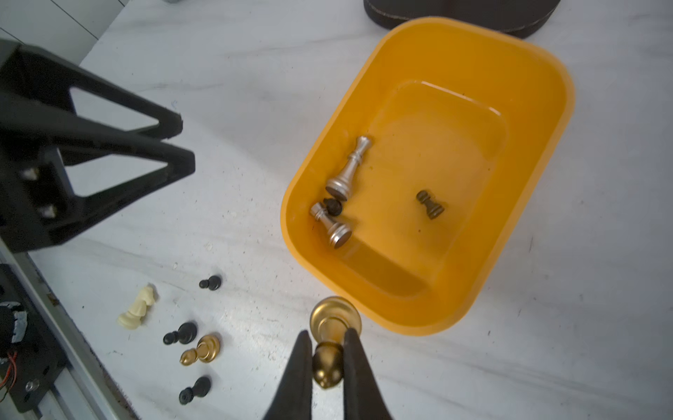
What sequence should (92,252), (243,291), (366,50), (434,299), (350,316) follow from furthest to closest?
(92,252)
(366,50)
(243,291)
(434,299)
(350,316)

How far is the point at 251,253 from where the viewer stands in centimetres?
27.2

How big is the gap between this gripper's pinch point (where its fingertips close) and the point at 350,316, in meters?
0.014

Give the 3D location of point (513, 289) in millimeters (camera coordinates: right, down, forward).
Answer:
(167, 67, 211)

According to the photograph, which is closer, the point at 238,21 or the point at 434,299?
the point at 434,299

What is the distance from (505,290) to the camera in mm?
212

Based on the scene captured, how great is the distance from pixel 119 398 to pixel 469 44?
0.505 metres

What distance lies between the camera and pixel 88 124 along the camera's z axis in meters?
0.113

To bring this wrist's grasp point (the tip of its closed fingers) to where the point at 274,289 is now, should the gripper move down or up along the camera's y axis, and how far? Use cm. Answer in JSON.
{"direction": "down", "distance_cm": 3.1}

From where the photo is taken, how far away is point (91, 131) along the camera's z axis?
113mm

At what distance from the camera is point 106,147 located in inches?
4.76

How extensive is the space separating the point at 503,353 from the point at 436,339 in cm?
5.4

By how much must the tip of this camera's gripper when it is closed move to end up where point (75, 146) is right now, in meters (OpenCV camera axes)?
(-0.121, -0.079, 0.018)

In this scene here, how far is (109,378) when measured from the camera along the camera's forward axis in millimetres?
276

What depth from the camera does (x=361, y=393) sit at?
6.3 cm

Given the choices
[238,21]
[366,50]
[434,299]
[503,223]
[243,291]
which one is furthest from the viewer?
[238,21]

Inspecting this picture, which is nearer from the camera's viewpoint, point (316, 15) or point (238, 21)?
point (316, 15)

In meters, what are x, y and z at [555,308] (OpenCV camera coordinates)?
(0.196, 0.079, 0.202)

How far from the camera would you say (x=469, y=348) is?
0.208m

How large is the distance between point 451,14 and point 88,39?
0.623 m

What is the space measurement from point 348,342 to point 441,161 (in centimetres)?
21.6

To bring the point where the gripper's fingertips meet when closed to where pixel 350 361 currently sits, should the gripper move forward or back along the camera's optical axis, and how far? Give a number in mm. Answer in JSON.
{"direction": "back", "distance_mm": 19}

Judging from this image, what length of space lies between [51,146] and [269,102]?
239 mm

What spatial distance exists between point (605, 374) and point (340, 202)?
0.253 metres

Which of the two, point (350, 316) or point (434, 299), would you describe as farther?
point (434, 299)

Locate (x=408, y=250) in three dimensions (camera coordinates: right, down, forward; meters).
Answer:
(0.081, 0.037, 0.233)

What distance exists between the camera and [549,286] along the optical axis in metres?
0.206
